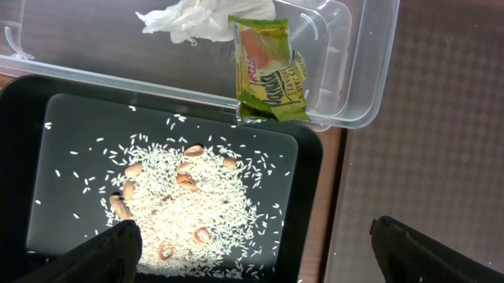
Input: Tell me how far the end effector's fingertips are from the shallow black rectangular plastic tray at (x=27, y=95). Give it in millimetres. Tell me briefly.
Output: Close to 230 mm.
